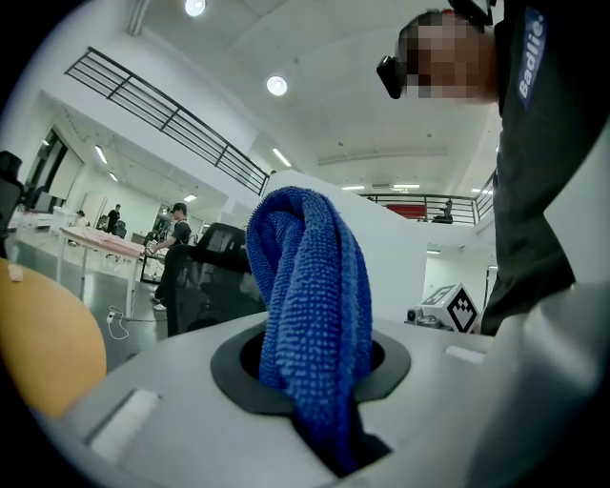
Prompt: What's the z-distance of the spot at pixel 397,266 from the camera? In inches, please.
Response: around 76.5 inches

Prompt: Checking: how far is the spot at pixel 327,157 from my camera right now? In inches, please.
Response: around 237.2 inches

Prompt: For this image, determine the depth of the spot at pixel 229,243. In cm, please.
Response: around 56.1 centimeters

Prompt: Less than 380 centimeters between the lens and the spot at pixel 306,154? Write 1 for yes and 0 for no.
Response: 0

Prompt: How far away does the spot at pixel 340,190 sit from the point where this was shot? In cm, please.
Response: around 279.3 centimeters

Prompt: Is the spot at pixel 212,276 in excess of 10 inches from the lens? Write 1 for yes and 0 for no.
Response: 1

